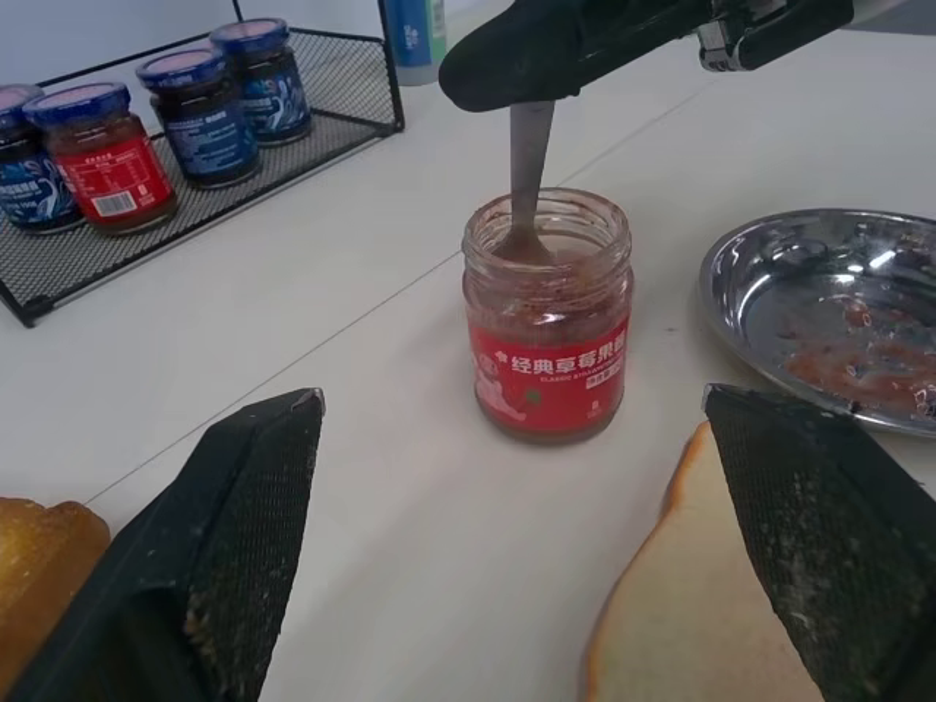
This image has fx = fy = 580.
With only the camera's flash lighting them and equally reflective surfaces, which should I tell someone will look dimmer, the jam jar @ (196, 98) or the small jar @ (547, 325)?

the jam jar

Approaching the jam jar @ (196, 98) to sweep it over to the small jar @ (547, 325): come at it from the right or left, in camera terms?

left

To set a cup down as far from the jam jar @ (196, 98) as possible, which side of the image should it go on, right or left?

right

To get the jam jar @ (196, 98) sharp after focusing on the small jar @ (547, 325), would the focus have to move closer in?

no

